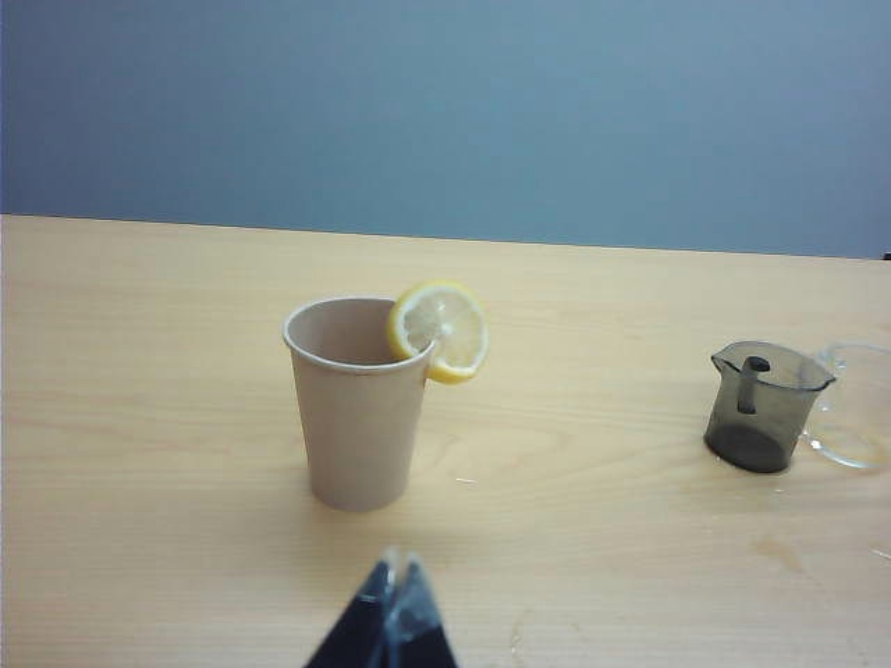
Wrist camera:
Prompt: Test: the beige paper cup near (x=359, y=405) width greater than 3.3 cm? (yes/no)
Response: yes

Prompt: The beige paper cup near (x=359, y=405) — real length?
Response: ~11.1 cm

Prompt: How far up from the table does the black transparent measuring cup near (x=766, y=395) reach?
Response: ~6.3 cm

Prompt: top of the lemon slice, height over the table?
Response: ~11.2 cm

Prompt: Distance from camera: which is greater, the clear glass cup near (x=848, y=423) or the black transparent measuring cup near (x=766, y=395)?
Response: the clear glass cup

